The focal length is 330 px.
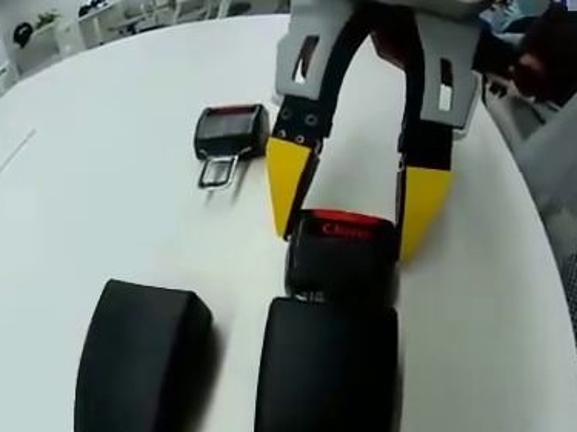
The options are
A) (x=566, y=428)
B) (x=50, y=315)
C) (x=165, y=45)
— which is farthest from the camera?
(x=165, y=45)

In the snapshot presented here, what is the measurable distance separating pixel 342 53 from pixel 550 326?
19.3 centimetres

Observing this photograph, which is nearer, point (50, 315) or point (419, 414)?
point (419, 414)

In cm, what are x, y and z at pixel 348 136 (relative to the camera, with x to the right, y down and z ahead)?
(4.6, -6.4, 24.9)

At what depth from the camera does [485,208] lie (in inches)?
7.88

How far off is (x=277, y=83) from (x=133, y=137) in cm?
17.4

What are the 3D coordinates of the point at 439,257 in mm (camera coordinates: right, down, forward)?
(87, 21, 173)

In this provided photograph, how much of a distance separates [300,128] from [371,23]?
71 millimetres

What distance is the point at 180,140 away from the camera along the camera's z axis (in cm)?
25.4

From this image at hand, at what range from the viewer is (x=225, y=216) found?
196 millimetres

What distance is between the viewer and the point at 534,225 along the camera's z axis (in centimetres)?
19.2

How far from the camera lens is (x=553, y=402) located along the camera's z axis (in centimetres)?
11.0

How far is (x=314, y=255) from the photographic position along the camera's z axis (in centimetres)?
14.5

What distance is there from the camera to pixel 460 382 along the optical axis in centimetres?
12.5

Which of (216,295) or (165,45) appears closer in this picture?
(216,295)

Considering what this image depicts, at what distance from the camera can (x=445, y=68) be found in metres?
0.137

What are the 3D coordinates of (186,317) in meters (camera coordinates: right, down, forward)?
(-0.042, 0.040, 0.123)

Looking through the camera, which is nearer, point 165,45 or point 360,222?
point 360,222

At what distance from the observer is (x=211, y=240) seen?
7.24 inches

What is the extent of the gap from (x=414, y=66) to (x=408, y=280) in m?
0.114

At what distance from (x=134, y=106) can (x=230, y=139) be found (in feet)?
0.553

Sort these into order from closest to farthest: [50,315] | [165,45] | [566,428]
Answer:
[566,428]
[50,315]
[165,45]

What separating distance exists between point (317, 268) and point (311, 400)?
0.202 ft
